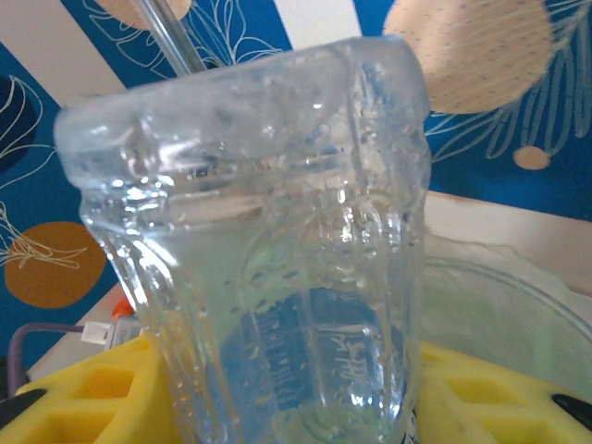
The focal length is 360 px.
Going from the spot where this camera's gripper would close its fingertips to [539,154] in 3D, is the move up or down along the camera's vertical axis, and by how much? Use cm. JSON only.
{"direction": "up", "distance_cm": 11.1}

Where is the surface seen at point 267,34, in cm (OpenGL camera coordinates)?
(-4.0, 28.0, -54.0)

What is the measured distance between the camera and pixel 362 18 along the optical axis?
426 millimetres

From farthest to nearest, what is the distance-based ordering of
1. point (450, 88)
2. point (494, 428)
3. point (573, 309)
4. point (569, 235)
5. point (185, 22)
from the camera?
point (185, 22)
point (569, 235)
point (450, 88)
point (573, 309)
point (494, 428)

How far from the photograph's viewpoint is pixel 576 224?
444 mm

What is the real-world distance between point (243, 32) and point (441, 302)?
0.493 meters

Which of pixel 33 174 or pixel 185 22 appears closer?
pixel 33 174

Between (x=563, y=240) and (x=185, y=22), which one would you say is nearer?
(x=563, y=240)

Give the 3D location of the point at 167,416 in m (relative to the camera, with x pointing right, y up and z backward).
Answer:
(-0.022, -0.034, -0.063)

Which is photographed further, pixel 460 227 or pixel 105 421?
pixel 460 227

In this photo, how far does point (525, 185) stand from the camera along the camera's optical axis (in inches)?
17.80

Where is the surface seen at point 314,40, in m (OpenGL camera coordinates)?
(0.028, 0.248, -0.492)

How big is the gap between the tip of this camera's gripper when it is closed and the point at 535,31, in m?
0.381

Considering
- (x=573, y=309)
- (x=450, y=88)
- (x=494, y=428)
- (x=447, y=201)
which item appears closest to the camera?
(x=494, y=428)

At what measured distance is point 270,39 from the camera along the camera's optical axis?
1.783 ft

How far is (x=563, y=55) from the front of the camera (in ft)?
1.075

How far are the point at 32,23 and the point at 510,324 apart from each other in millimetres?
712

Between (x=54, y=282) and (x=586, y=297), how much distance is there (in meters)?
0.848

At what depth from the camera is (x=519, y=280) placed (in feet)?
0.846

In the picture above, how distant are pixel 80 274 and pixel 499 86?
71.6 centimetres

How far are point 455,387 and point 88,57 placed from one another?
0.707m

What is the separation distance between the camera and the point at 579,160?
38.7 cm

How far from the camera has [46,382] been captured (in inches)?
2.63

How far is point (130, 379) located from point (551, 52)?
419mm

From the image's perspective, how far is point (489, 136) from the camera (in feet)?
1.424

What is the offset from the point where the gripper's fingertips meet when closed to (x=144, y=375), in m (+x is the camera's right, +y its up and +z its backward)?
(-0.030, 0.004, 0.025)

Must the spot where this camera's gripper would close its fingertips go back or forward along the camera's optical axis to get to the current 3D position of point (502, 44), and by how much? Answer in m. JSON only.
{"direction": "forward", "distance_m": 0.258}
